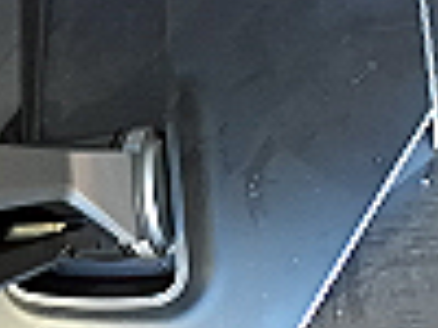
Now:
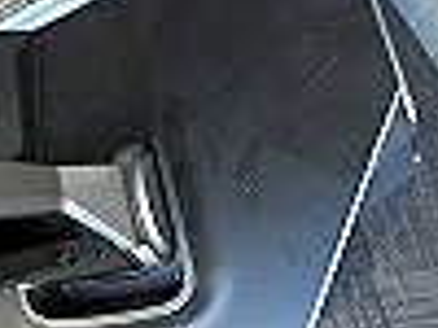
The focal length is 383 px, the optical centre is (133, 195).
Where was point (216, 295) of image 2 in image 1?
[207, 292]
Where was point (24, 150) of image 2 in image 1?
[20, 112]
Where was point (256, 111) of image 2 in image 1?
[277, 110]
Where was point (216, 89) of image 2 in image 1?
[239, 79]
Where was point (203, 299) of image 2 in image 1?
[193, 294]
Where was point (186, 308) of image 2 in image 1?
[174, 302]
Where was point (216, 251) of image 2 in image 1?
[213, 249]
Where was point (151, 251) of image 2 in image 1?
[148, 245]
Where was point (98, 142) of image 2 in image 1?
[106, 115]
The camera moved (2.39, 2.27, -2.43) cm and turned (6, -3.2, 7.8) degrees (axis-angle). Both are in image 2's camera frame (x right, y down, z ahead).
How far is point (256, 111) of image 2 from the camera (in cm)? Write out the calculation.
Match in image 1: (277, 110)
Lens distortion: small
Corrected for the turn = (277, 110) rotated by (-6, 3.2, -7.8) degrees = (288, 130)
Parallax in x = 288 - 256 = 32 px
Pixels from centre = 288 - 133 = 155 px
Depth = (focal length × move right - pixels from centre × move ahead) / parallax = (383 × 2.39 - 155 × (-2.43)) / 32 = (915.37 - (-376.65)) / 32 = 1292.02 / 32 = 40.4 cm
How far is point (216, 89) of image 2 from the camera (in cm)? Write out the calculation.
Match in image 1: (239, 79)
Lens distortion: small
Corrected for the turn = (239, 79) rotated by (-6, 3.2, -7.8) degrees = (245, 106)
Parallax in x = 245 - 216 = 29 px
Pixels from centre = 245 - 133 = 112 px
Depth = (focal length × move right - pixels from centre × move ahead) / parallax = (383 × 2.39 - 112 × (-2.43)) / 29 = (915.37 - (-272.16)) / 29 = 1187.53 / 29 = 40.9 cm
